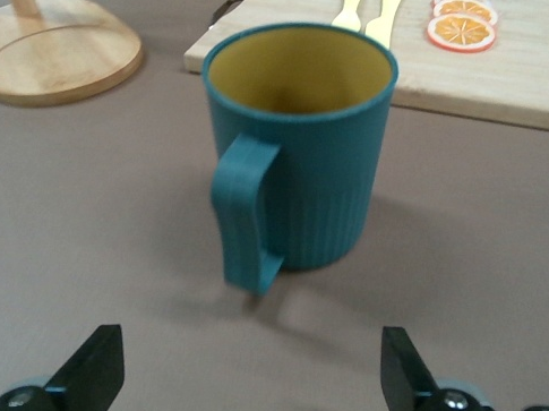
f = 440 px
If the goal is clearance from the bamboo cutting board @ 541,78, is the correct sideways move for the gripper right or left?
left

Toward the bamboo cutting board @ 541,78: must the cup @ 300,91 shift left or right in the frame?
right

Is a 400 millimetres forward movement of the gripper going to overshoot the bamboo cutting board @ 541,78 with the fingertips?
yep

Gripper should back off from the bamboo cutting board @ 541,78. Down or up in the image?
down

